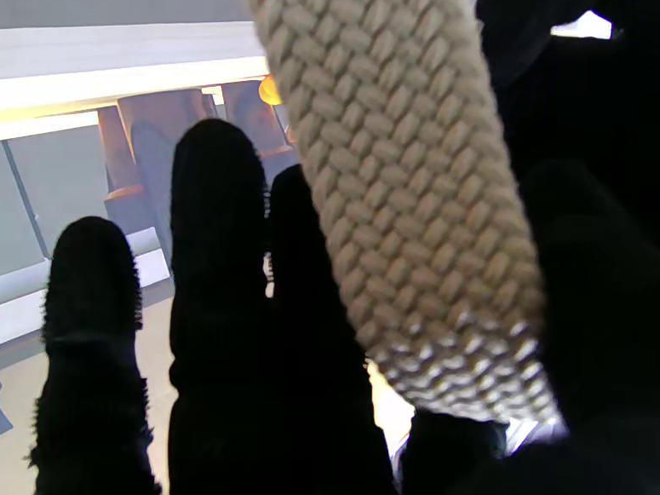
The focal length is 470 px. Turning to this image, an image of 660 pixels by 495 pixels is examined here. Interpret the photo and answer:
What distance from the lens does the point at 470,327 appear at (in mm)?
71

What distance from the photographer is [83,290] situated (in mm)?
91

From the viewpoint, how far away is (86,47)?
1.095 ft

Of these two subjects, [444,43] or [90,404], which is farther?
[90,404]

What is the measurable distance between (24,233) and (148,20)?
7.55 inches

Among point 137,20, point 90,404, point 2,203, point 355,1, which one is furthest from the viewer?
point 137,20

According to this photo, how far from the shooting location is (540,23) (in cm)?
10.5

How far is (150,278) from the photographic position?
1.238 feet

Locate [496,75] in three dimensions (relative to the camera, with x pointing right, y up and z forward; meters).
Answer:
(0.039, 0.040, 0.110)

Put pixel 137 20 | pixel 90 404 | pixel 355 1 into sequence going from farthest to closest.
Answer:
pixel 137 20 > pixel 90 404 > pixel 355 1

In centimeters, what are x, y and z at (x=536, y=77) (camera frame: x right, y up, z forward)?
(5.9, 4.9, 13.5)

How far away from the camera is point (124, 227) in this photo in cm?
36.1

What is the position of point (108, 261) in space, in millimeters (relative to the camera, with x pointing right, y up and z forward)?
(-45, -3, 93)

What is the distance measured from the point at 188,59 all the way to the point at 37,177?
15.7 centimetres

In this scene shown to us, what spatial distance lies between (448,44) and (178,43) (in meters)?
0.374

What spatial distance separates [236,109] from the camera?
425 mm

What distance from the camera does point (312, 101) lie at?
7.3cm

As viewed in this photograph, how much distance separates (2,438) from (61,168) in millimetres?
194

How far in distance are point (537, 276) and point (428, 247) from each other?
0.65 inches

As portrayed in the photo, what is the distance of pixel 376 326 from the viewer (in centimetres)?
7.4

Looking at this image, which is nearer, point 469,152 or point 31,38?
point 469,152

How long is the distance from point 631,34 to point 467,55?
77mm

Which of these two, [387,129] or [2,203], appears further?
[2,203]
